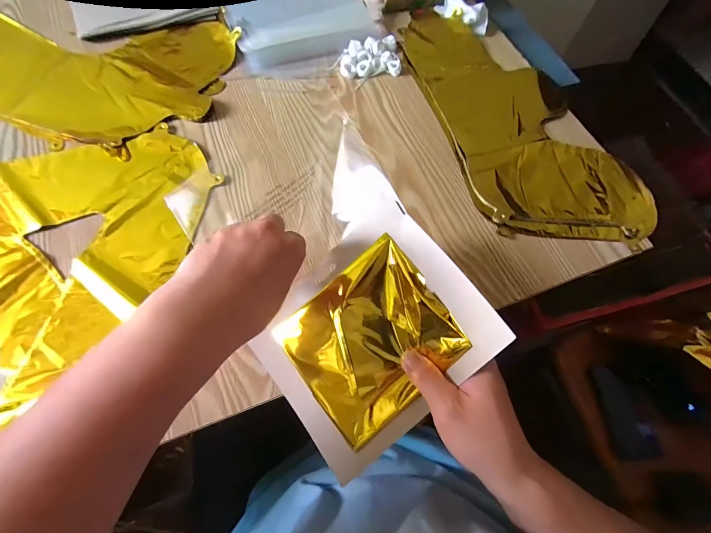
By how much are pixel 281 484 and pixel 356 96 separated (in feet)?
1.639

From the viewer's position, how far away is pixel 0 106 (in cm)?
42.5

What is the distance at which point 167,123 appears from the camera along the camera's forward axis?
0.426 m

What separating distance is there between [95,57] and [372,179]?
462 mm

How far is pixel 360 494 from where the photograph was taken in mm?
314

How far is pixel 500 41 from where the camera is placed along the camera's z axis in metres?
0.549

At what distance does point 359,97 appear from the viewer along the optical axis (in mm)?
469

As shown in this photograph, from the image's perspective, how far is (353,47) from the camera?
1.626 feet

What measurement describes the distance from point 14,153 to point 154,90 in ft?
0.578

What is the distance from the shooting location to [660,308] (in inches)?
26.47

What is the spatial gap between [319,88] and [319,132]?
84 mm

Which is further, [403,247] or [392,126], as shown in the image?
[392,126]

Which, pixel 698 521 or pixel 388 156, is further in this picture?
pixel 698 521

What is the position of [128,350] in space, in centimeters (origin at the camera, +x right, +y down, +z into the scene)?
(-11.4, 4.2, 16.9)

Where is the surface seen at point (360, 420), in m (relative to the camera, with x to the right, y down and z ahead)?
(0.004, 0.126, 0.275)

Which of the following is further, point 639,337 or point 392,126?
point 639,337

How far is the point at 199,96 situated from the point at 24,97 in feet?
0.725

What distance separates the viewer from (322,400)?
0.285 meters

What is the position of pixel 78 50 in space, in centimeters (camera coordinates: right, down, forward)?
(-39.0, -30.4, 47.3)

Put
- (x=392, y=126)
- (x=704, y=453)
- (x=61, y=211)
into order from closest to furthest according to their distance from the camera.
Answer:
(x=61, y=211) → (x=392, y=126) → (x=704, y=453)

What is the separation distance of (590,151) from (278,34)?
463 mm

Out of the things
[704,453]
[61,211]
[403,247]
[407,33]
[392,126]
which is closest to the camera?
[403,247]

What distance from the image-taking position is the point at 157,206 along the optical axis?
14.79 inches
